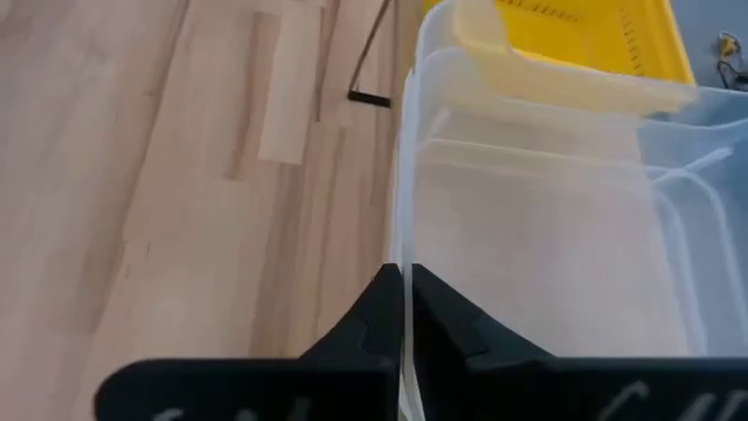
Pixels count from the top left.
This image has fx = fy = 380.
the black shelf leg at column 369, row 97 left-right relation to gripper: Left.
tool tip to the yellow basket at column 561, row 35: 28 cm.
fingertips to the black shelf leg at column 369, row 97 along approach axis: 34 cm.
